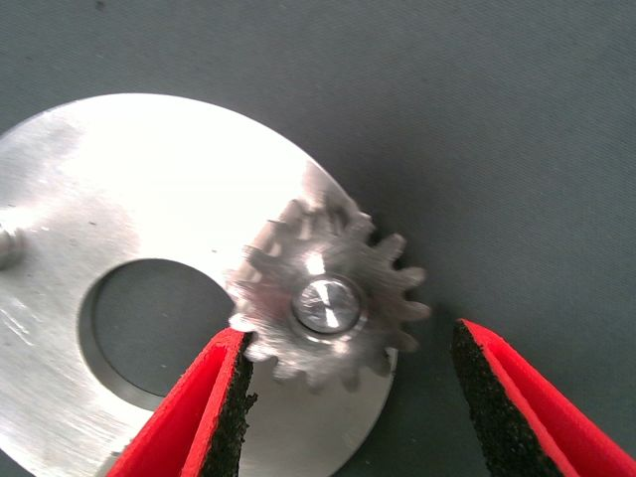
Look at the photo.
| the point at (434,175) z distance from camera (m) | 0.106 |
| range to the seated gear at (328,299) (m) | 0.081 |
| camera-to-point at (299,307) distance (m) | 0.083 |
